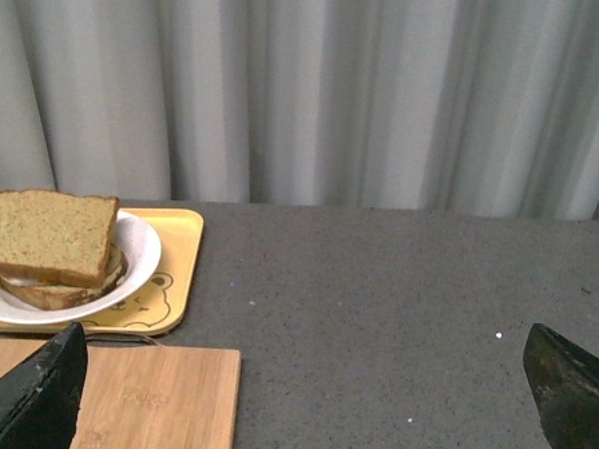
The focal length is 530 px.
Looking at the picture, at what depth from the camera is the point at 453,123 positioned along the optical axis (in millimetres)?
701

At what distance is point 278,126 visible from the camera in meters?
0.697

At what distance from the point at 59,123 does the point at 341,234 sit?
1.284 ft

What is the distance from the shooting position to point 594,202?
73.4cm

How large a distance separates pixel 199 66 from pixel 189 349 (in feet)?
1.141

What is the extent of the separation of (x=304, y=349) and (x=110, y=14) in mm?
424

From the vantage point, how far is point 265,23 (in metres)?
0.642

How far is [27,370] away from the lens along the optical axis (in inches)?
3.14

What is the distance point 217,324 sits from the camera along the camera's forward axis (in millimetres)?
512

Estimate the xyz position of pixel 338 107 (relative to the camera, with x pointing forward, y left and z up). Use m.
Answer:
(0.681, -0.049, 0.149)

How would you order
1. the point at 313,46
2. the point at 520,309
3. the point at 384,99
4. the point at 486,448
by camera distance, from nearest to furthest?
the point at 486,448 → the point at 520,309 → the point at 313,46 → the point at 384,99

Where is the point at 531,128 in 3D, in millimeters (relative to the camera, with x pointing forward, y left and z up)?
(676, -283, 118)

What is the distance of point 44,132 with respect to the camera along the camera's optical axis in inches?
26.77

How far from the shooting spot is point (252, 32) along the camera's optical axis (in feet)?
2.101

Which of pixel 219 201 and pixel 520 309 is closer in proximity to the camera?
pixel 520 309

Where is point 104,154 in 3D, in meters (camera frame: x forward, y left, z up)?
(0.678, 0.255, 0.092)

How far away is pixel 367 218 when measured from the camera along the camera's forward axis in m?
0.704

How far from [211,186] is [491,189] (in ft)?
1.221

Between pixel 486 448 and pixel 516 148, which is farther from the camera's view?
pixel 516 148

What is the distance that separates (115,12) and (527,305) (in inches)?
21.44

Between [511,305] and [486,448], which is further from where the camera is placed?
[511,305]

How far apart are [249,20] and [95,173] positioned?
285 mm

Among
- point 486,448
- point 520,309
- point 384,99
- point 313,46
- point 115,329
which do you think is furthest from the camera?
point 384,99
